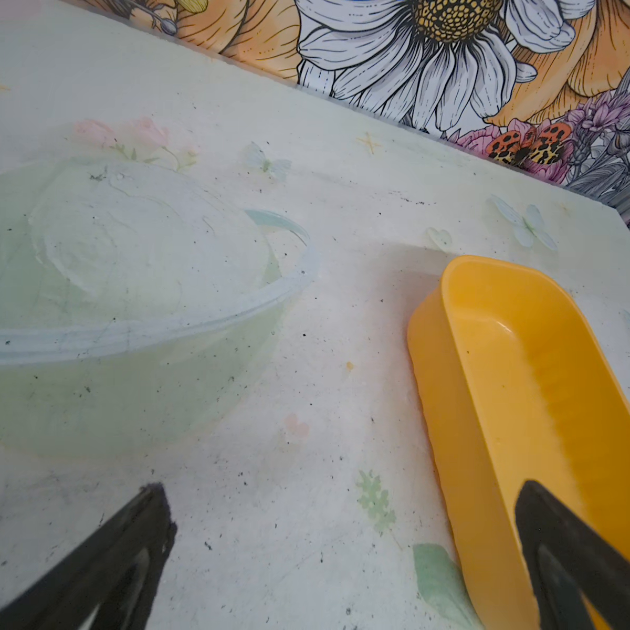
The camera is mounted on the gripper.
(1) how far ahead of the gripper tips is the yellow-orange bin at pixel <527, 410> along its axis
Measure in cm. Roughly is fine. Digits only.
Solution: 19
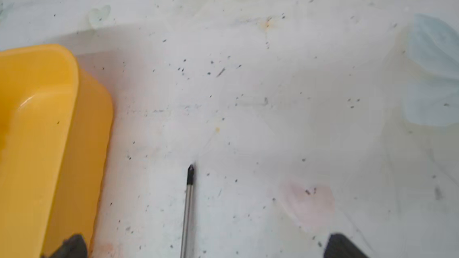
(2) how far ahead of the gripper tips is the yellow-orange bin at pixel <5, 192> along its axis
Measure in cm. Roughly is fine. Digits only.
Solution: 15
